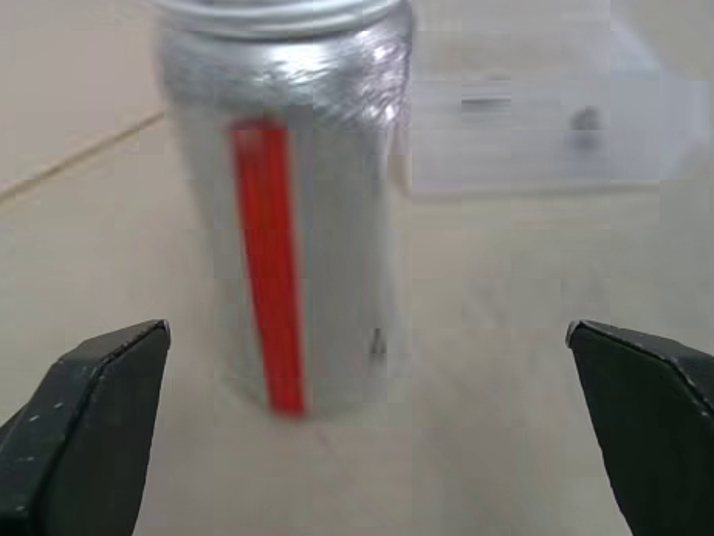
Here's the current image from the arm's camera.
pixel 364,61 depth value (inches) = 4.1
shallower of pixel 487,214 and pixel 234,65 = pixel 234,65
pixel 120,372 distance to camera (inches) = 3.0
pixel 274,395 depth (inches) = 6.0
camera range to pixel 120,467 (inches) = 2.8
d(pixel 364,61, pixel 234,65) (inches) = 0.8
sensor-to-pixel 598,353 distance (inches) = 3.8
